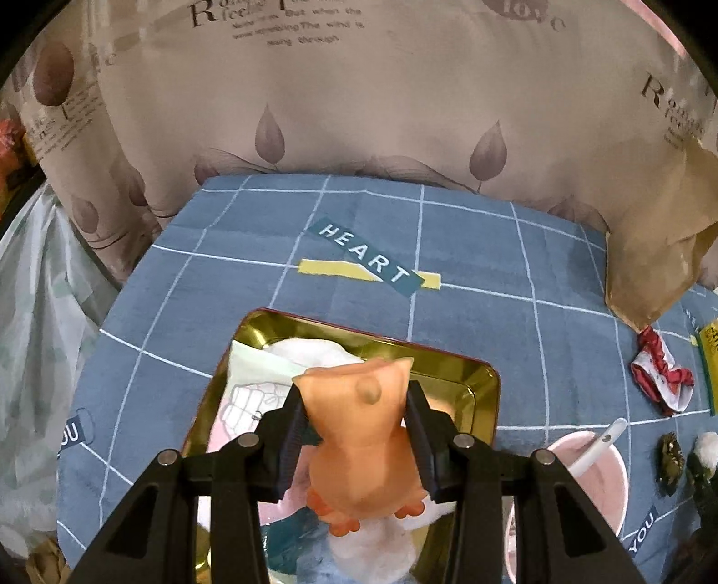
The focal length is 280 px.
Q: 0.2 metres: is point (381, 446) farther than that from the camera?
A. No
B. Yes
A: A
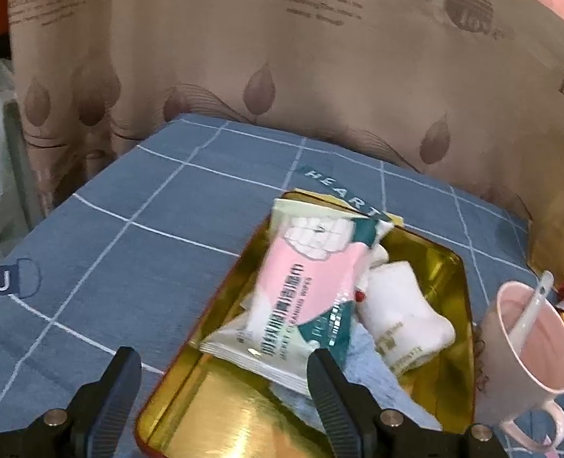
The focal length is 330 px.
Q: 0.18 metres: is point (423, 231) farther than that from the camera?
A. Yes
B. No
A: A
